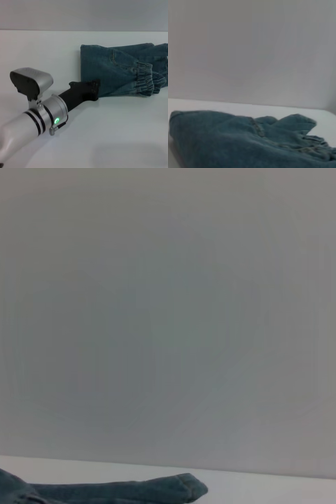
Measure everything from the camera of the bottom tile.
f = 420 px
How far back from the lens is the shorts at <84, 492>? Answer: 426 mm.
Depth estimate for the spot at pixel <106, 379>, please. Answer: 517 mm.
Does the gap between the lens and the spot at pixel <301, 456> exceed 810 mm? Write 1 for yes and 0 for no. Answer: 0
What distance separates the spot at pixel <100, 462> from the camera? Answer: 535 mm.
